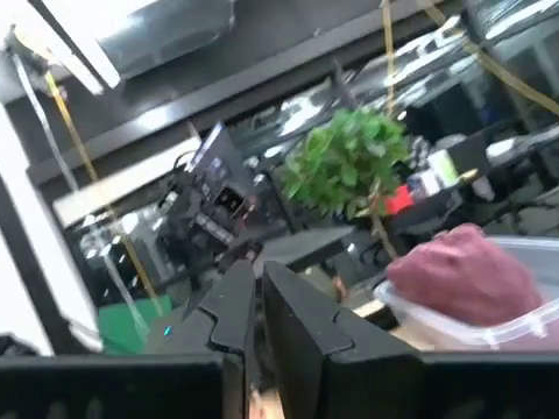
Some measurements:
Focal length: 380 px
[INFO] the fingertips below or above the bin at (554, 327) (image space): above
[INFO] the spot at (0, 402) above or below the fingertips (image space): below
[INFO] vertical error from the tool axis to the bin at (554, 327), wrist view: 14.7 centimeters down
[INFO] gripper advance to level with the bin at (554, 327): 16.2 centimeters
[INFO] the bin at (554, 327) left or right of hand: right
